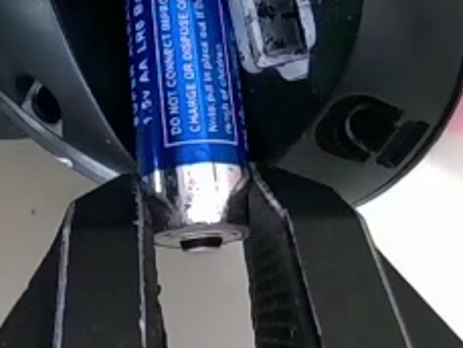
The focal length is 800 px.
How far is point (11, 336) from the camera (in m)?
0.07
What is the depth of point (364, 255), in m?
0.07
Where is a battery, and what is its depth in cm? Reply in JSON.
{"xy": [189, 122], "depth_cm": 9.8}
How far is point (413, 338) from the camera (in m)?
0.07
